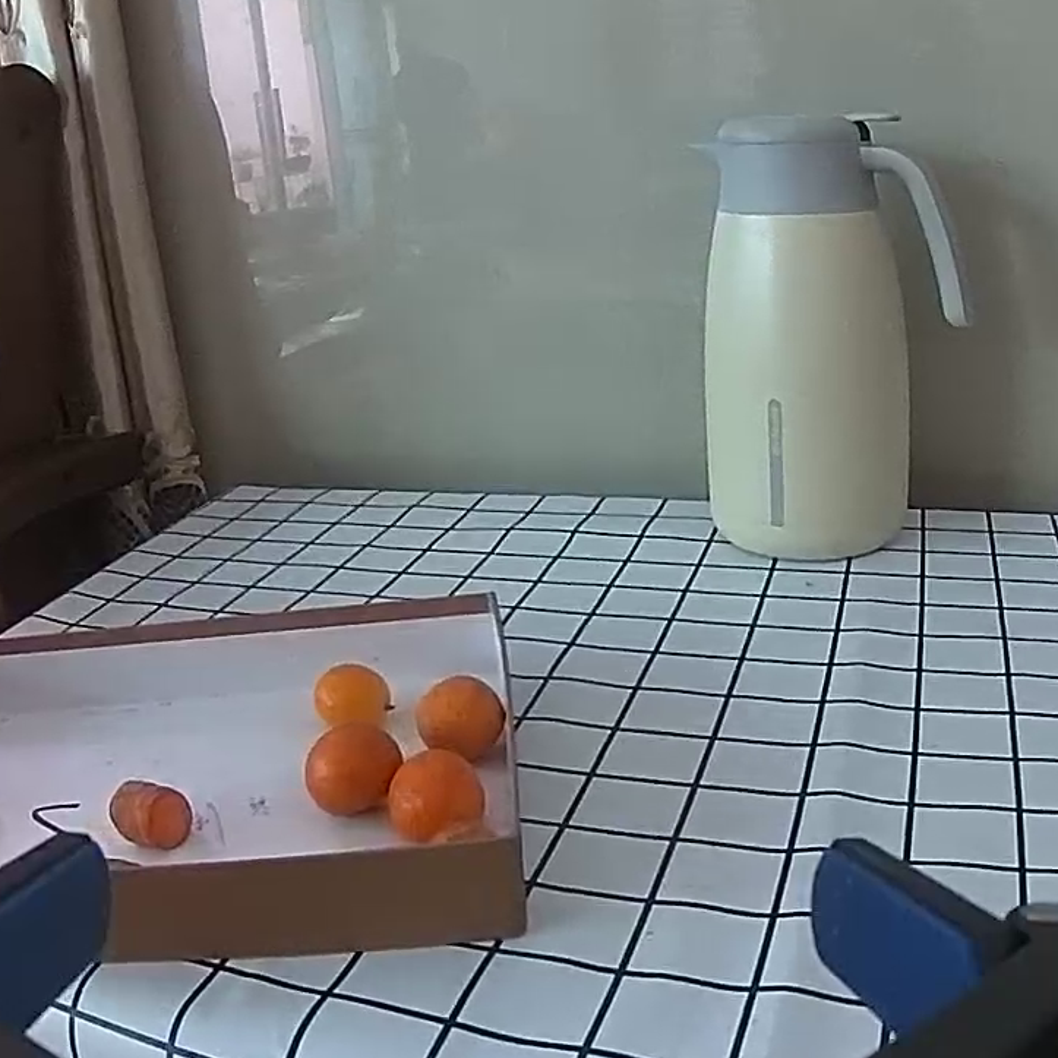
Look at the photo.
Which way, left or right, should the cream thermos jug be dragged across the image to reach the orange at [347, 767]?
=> left
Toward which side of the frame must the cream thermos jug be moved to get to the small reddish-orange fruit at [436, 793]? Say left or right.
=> left
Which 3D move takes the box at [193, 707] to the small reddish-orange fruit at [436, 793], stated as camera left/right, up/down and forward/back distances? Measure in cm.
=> 13.4 right; 1.8 down; 14.1 back
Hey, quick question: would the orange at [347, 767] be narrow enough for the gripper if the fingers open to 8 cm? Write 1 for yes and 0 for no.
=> 1
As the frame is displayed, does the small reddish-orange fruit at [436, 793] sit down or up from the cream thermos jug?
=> down
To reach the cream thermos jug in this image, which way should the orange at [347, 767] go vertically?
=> up
